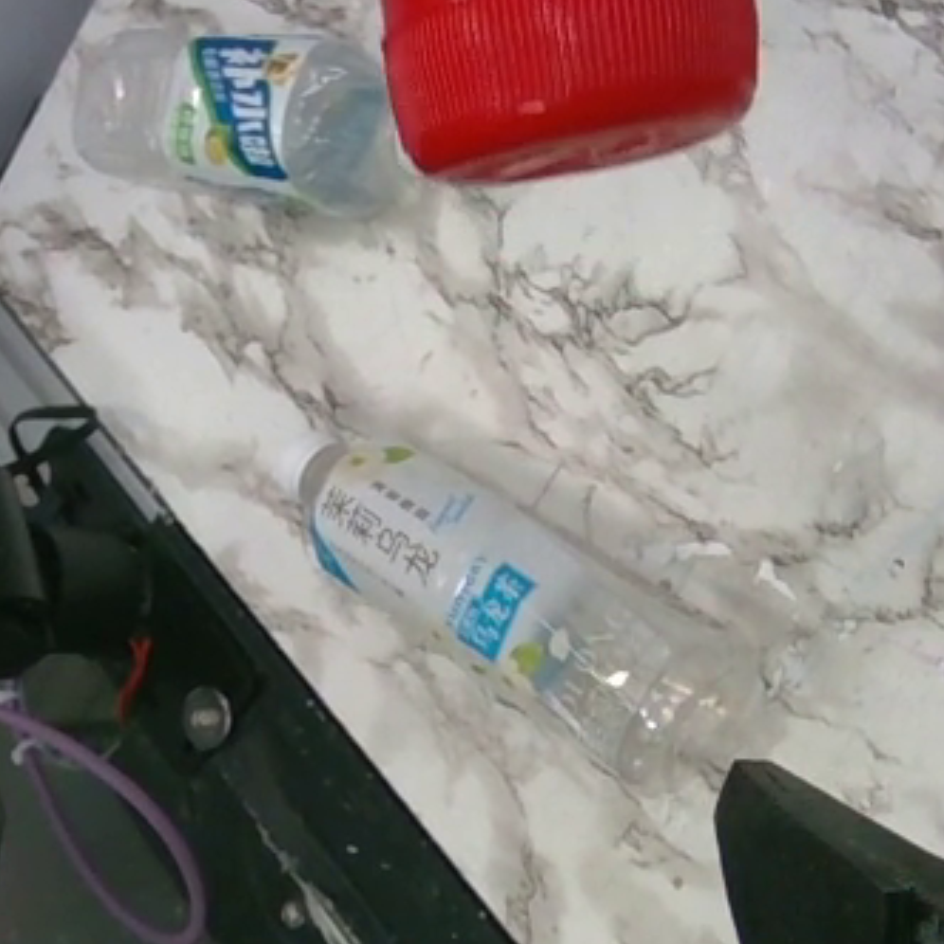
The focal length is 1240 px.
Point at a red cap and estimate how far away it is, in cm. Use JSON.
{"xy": [570, 44], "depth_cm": 9.3}
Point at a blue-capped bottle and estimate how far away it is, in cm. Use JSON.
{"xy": [251, 115], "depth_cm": 50.0}
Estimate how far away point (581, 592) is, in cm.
42.1
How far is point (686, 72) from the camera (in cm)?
9.5
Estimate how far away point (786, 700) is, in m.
0.436
